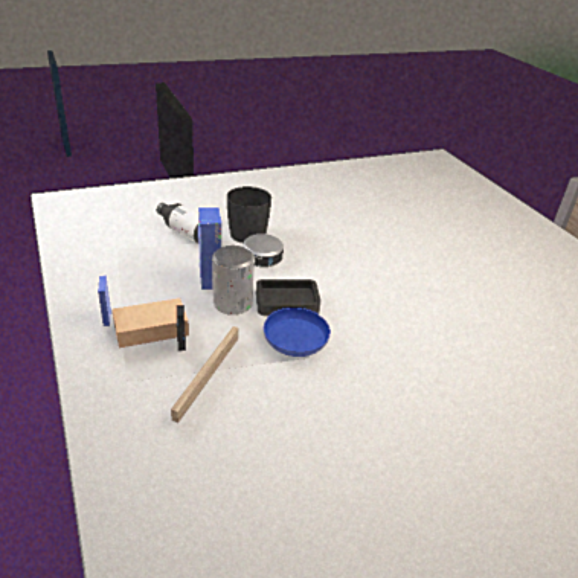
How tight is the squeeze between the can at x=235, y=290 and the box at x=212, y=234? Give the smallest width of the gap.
1.4 cm.
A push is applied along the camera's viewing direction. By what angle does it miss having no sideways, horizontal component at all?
54°.
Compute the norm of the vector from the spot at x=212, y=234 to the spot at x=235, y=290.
11.3 cm.
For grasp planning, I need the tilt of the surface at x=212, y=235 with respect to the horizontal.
90°.
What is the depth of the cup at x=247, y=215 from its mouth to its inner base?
9.2 cm.
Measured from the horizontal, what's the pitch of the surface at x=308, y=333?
0°.
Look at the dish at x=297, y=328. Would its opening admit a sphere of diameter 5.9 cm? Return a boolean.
True
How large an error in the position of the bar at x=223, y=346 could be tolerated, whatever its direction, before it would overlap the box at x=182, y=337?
5.5 cm.
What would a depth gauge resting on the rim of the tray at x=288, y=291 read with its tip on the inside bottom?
1.6 cm.
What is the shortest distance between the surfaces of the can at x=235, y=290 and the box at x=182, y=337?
9.5 cm.
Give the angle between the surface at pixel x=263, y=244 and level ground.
1°.
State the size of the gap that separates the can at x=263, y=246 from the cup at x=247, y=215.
1.0 cm.
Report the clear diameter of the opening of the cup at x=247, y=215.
9.4 cm.
